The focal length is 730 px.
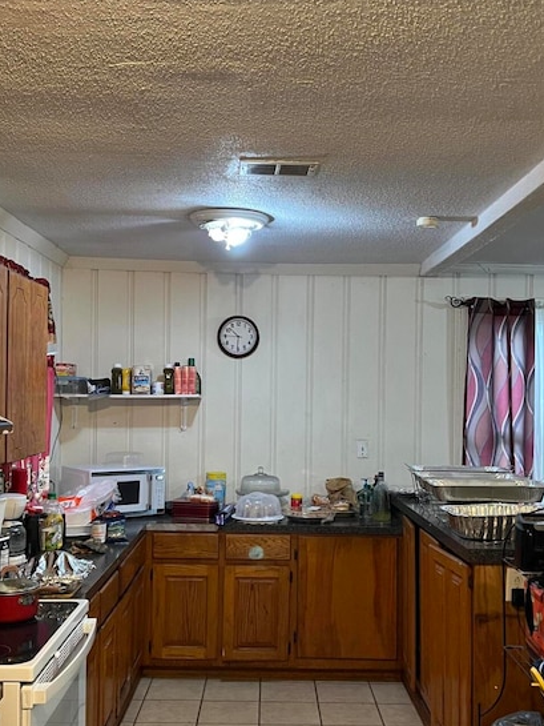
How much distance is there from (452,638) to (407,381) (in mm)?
1937

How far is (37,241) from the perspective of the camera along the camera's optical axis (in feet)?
12.7

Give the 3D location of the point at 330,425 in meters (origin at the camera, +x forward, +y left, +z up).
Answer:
(4.57, -0.37, -0.40)

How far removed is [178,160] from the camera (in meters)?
2.63

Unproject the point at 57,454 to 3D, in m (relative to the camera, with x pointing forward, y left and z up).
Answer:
(4.34, 1.29, -0.56)

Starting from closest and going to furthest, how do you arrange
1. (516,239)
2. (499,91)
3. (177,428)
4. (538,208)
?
(499,91), (538,208), (516,239), (177,428)

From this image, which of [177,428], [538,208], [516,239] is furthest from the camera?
[177,428]

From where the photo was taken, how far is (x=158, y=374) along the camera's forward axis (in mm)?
4507

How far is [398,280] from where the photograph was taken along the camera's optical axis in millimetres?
4600

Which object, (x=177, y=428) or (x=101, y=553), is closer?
(x=101, y=553)

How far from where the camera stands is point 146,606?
388 centimetres

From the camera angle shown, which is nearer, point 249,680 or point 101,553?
point 101,553

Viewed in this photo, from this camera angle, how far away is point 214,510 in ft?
13.7

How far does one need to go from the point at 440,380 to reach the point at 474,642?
2118 mm

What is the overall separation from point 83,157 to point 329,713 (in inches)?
111

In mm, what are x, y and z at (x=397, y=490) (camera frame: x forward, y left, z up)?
(4333, -743, -764)

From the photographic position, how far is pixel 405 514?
3865 mm

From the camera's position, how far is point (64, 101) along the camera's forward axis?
6.95ft

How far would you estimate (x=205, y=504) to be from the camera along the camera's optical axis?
4162 millimetres

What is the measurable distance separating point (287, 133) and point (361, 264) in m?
2.24

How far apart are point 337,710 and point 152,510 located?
1.48 metres

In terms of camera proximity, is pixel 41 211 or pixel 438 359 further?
pixel 438 359

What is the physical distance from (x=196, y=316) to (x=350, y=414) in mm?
1142
